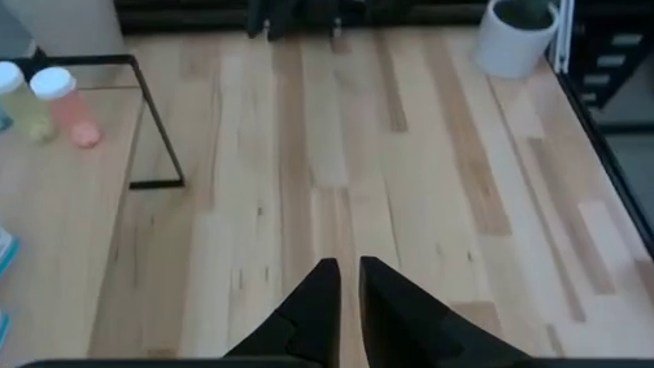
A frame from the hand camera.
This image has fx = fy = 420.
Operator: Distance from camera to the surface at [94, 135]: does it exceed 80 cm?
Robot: No.
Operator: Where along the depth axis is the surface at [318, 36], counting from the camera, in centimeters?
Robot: 66.0 cm.
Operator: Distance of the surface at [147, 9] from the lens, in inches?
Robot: 25.7 in.
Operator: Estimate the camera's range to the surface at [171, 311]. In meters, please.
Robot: 0.403 m.
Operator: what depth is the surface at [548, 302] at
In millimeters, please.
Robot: 431 mm.
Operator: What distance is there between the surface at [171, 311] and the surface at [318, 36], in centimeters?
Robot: 45.9 cm.
